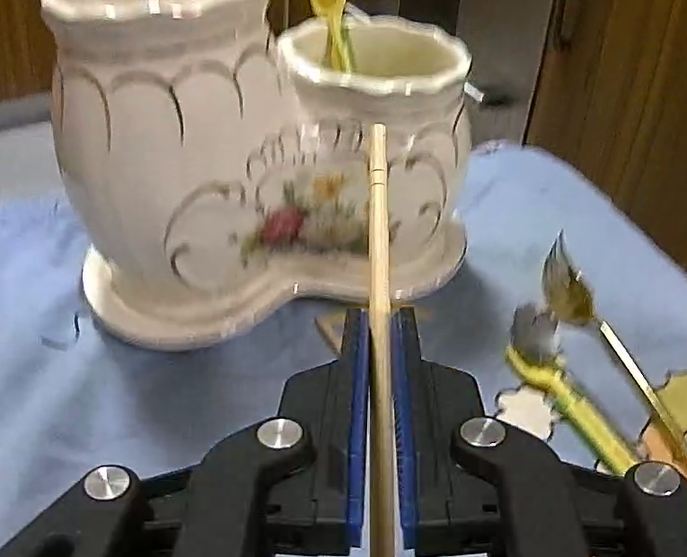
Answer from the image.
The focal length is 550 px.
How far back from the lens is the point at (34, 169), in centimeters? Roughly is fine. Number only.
124
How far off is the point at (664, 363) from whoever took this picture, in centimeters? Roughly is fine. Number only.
24
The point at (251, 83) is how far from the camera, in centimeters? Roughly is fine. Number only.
17
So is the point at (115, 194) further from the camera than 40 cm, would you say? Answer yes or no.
no
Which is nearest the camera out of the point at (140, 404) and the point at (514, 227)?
point at (140, 404)
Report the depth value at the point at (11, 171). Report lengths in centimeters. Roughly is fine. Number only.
122
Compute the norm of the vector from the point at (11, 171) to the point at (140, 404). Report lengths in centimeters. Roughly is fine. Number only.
131
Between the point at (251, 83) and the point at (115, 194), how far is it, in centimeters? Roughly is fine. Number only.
6
